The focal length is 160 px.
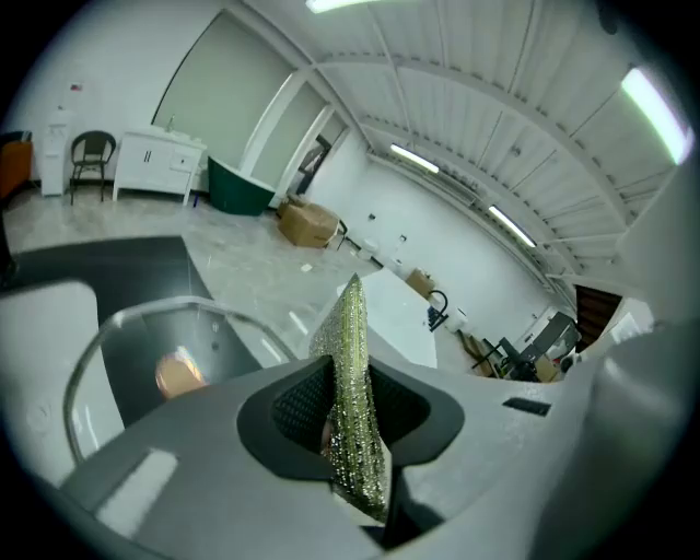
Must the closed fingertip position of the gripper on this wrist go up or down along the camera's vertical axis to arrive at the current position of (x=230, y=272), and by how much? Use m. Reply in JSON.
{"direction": "up", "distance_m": 0.085}

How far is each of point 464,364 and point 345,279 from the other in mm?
2696

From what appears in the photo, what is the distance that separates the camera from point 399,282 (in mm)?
2048

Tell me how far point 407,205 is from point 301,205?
118.19 inches

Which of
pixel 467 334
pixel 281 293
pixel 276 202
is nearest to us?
pixel 281 293

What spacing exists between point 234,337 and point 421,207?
4.990m

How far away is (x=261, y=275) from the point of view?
5.109 ft

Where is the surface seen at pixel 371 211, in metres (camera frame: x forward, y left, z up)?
(4.829, -0.728, 1.986)

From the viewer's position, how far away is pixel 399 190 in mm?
4376

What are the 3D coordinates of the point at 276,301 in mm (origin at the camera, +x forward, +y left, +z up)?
(1404, 639, -224)

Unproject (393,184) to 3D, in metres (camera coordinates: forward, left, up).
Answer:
(4.422, -1.350, 2.729)

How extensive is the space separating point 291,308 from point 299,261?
0.966 meters

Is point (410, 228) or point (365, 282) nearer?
point (365, 282)

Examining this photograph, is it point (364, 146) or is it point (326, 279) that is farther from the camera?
point (364, 146)

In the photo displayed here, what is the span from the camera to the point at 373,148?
12.976 ft

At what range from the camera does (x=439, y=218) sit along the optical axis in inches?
158.65

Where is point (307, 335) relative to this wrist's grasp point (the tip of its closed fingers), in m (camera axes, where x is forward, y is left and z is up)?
(0.964, 0.278, -0.349)

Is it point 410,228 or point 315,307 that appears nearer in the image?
point 315,307

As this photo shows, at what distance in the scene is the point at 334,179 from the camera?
414.1 cm

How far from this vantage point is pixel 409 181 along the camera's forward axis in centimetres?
420.4

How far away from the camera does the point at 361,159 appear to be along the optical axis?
4264mm

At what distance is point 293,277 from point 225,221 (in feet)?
4.280

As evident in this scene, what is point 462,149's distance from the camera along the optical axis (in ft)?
6.830

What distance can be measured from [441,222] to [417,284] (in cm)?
186.5

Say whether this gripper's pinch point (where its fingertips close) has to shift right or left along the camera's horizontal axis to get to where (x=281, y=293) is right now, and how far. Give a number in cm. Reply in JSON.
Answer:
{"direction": "left", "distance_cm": 64.5}

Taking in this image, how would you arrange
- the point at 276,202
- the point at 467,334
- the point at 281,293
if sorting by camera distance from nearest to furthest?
the point at 281,293
the point at 276,202
the point at 467,334

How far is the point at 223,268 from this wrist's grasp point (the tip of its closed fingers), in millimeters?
1643
